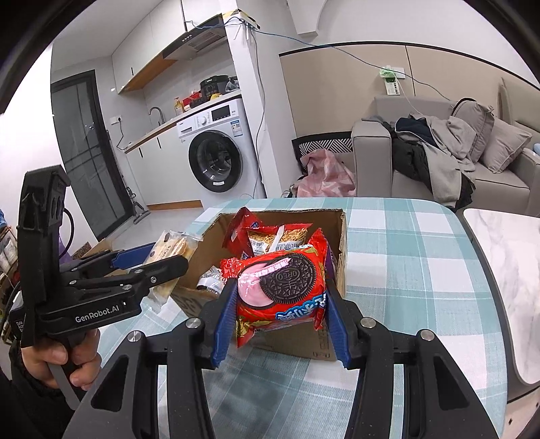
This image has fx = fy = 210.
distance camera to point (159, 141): 194.1 cm
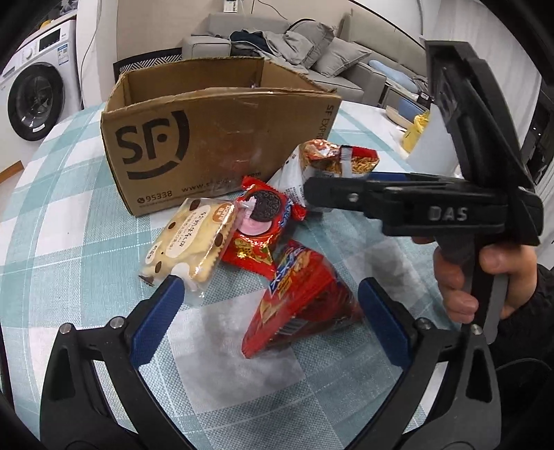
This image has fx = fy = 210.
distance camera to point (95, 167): 26.0 cm
